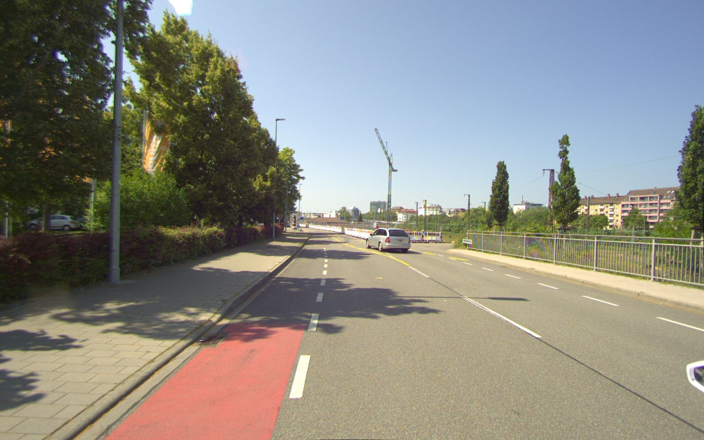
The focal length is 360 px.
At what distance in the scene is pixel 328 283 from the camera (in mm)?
9048

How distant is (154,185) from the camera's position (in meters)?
13.5

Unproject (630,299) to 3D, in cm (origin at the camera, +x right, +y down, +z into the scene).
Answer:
(629, 170, 825)

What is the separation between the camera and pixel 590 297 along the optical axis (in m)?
8.31

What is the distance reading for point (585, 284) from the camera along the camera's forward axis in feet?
34.3

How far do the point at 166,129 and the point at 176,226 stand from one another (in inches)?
219

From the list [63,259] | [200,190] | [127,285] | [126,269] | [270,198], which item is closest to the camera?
[63,259]

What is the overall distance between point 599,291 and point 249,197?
17954 millimetres

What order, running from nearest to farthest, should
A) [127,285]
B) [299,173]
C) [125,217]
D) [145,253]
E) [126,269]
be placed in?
[127,285] → [126,269] → [145,253] → [125,217] → [299,173]

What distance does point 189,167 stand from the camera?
19.1 meters

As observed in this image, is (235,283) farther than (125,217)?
No

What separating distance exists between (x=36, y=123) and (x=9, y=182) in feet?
5.11

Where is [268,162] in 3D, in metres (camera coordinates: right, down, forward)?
(-7.35, -4.90, 30.92)

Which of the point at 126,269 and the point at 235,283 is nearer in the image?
the point at 235,283

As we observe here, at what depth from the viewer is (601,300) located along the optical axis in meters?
7.89

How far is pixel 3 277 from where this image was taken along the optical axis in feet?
17.9

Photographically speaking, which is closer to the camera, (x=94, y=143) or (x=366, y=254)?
(x=94, y=143)

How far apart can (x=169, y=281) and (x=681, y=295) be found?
11.6 metres

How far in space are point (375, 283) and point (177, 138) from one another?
12173 millimetres

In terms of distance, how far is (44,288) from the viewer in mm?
6014

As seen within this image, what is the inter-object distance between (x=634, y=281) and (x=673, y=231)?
3.43 m

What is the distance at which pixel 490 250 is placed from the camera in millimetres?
22601

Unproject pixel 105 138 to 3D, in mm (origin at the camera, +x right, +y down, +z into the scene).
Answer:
(-5177, -1679, 7487)
